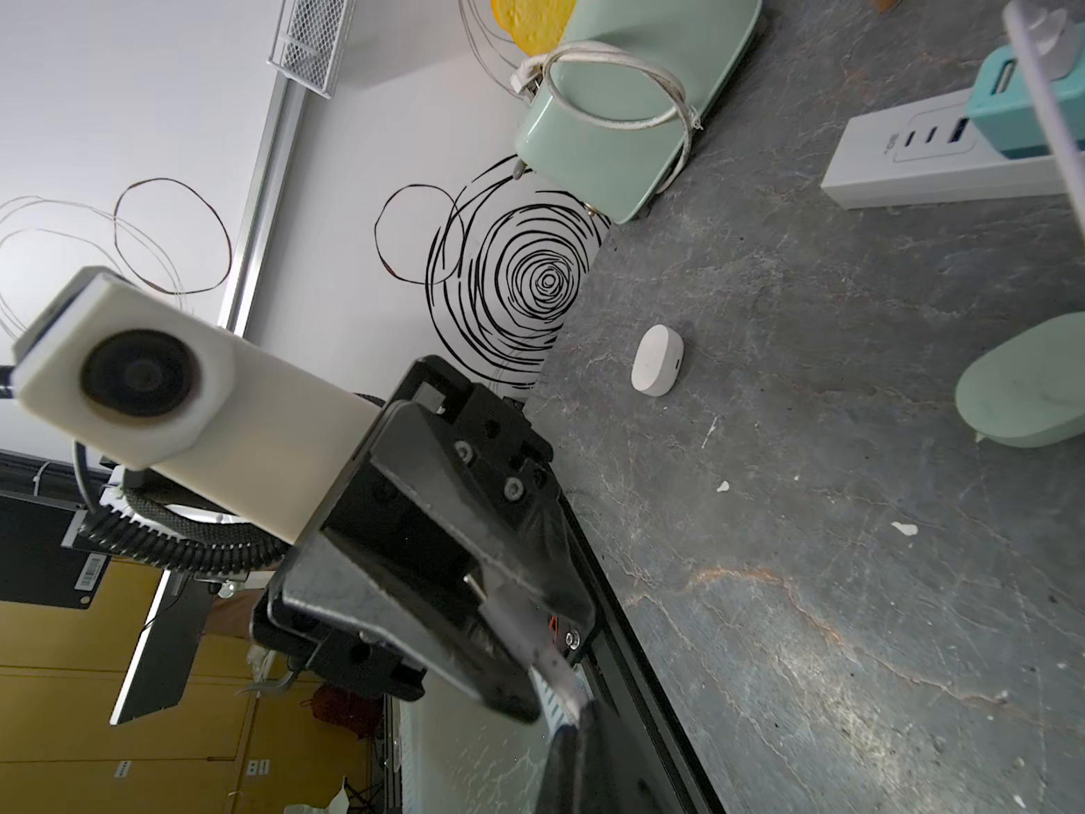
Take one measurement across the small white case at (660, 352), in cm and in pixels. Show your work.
Actual size ~ 6.1 cm
Edge pixels: (648, 394), (668, 327)
Apparent size = sqrt((668 - 648)**2 + (394 - 327)**2) = 70 px
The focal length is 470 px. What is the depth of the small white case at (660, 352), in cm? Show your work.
Distance = focal length * actual size / apparent size = 470 * 6.1 / 70 = 41.0 cm
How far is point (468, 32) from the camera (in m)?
0.598
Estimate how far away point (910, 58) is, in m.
0.324
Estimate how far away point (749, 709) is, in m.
0.260
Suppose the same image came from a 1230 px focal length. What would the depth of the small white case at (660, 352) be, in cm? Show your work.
Distance = focal length * actual size / apparent size = 1230 * 6.1 / 70 = 107.2 cm
